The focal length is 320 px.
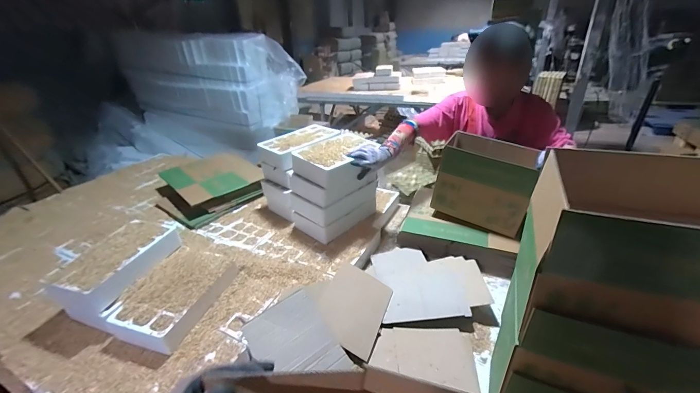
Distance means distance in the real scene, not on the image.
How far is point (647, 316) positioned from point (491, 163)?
72.0 cm

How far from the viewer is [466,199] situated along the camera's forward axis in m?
1.119

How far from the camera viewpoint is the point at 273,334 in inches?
30.55

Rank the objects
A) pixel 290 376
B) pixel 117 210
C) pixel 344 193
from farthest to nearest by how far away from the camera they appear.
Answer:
1. pixel 117 210
2. pixel 344 193
3. pixel 290 376

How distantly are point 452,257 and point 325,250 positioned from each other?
0.437m

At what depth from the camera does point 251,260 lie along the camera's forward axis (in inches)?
41.02

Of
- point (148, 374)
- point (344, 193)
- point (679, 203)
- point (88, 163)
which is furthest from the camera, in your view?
point (88, 163)

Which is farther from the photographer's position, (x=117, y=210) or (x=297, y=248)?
(x=117, y=210)

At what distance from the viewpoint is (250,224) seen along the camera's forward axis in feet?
4.090

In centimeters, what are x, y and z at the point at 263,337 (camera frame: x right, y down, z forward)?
(-21.0, 34.5, 77.0)

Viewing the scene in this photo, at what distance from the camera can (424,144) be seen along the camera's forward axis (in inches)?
89.31

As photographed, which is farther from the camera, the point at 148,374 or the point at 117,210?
the point at 117,210

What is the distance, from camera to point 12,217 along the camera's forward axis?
3.763 ft

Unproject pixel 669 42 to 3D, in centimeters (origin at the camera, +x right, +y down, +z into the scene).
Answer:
(156.8, -75.5, 154.6)

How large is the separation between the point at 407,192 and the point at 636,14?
4.708 ft

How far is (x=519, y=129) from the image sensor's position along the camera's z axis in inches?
48.43

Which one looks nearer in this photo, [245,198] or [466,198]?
[466,198]

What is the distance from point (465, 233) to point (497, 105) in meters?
0.498

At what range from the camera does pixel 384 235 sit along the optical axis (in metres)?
1.246

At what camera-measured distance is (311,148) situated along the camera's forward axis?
1130 millimetres

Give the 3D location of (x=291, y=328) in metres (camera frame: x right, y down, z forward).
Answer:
(-0.146, 0.329, 0.787)

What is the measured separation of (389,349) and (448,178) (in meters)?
0.603

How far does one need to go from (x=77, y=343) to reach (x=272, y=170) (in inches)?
28.74
